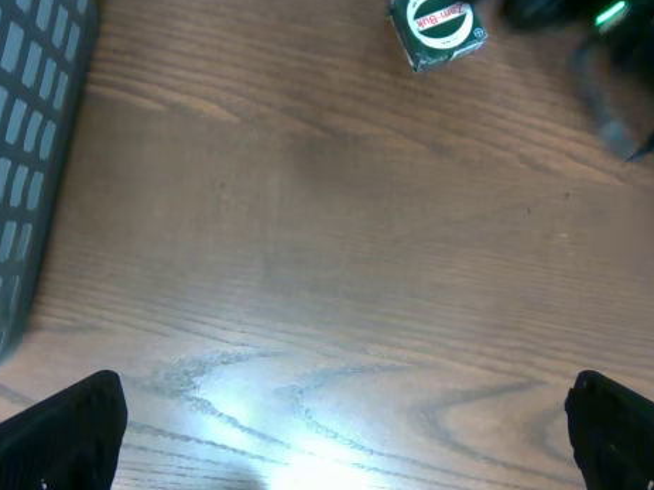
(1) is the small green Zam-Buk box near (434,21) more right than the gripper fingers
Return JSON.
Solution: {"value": true}
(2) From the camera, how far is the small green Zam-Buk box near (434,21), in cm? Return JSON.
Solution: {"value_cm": 37.6}
